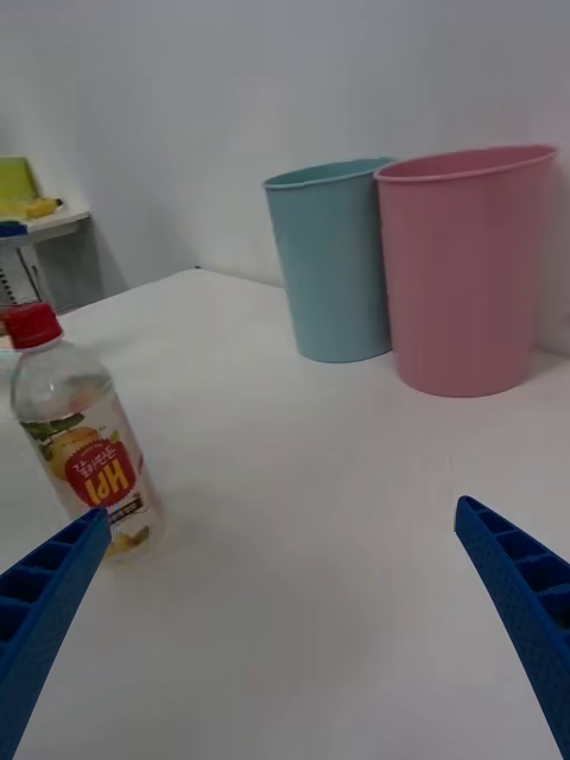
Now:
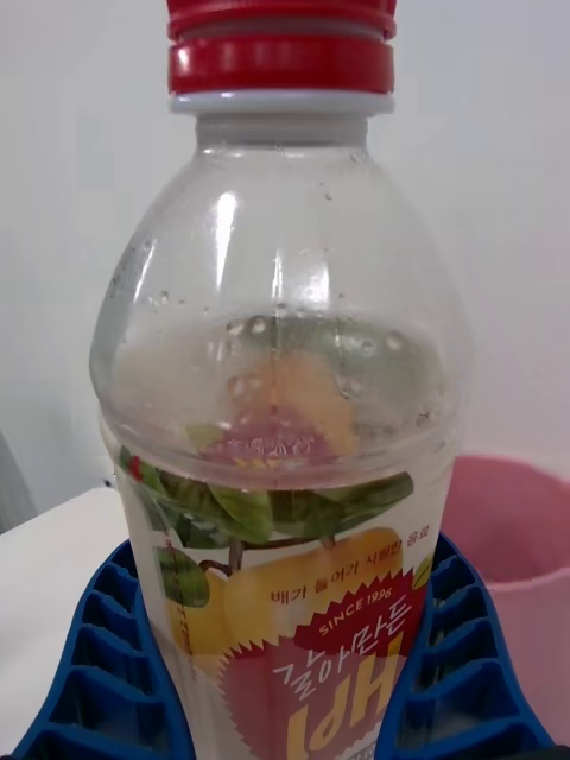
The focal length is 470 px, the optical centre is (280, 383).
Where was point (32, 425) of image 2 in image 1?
[131, 228]
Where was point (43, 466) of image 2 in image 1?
[140, 266]
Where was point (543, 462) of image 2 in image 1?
[536, 140]
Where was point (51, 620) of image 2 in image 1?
[158, 329]
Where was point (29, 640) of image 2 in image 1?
[144, 337]
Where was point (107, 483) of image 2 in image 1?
[196, 267]
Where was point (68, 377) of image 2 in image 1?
[161, 168]
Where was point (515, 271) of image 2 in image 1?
out of view
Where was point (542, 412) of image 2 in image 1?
[540, 91]
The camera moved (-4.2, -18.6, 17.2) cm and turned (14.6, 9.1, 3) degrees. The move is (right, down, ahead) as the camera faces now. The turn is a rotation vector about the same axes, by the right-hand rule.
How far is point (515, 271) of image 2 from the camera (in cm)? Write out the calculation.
Match in image 1: out of view, so can't triangulate
Depth by eye ≈ 33.5 cm
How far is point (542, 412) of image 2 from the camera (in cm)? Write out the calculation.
Match in image 1: (540, 91)
Lens distortion: too large to triangulate
Depth by eye ≈ 35.3 cm
